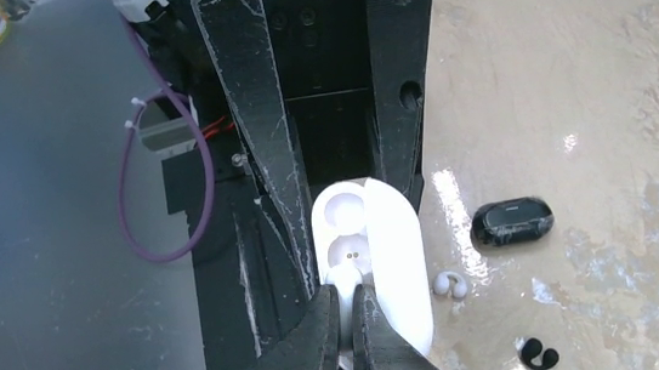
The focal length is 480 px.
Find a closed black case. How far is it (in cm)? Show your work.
Position in the image: (512, 221)
Opposite edges: (471, 228), (552, 215)
Size in pixels = sqrt((552 - 471)**2 + (228 - 215)**2) = 82 px
Physical size ~ 6.7 cm
Depth = focal length * physical size / size in pixels = 480 * 6.7 / 82 = 39.2 cm
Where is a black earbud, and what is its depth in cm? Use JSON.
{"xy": [539, 357], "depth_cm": 37.6}
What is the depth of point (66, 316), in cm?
44.9
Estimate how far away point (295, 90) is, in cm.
18.4
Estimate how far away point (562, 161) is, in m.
0.435
